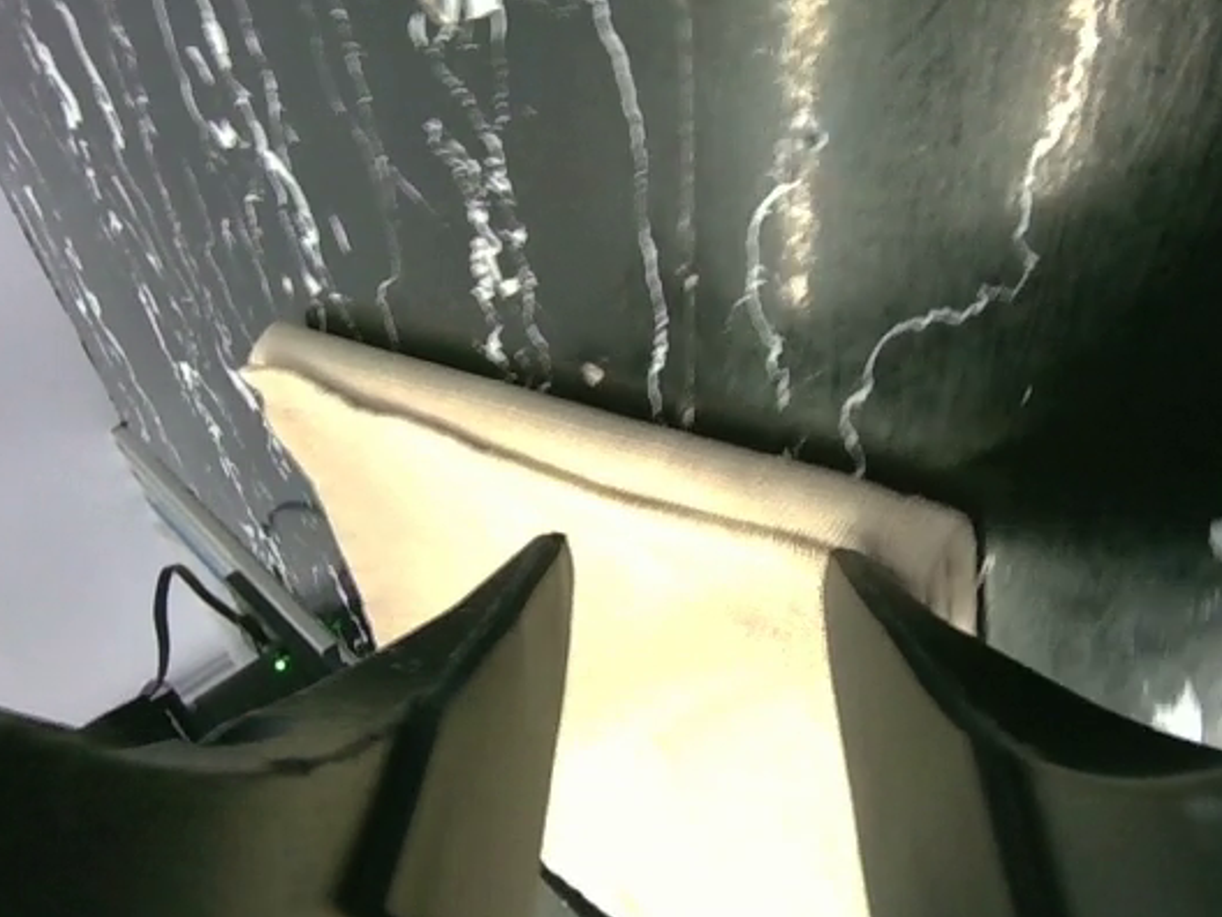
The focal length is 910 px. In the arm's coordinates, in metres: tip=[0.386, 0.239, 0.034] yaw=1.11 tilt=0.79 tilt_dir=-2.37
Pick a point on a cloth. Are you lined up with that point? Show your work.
Cloth: at (702, 816)
Spot straight below the gripper: (757, 512)
Gap right in the picture ≈ -0.023 m
Gap up in the picture ≈ -0.130 m
Picture right, in the arm's axes = (cos(yaw), sin(yaw)) = (cos(1.11), sin(1.11)) = (0.445, 0.896)
Picture up, in the arm's axes = (-sin(yaw), cos(yaw)) = (-0.896, 0.445)
Move = gap right × picture right + gap up × picture up = -0.023 × (0.445, 0.896) + (-0.130) × (-0.896, 0.445) = (0.106, -0.078) m
Target = tip + move = (0.386, 0.239) + (0.106, -0.078) = (0.492, 0.161) m
Distance to move = √(0.106² + (-0.078)²) = 0.132 m
Lined up (within 0.02 m)? 0.132 ≥ 0.02, so no
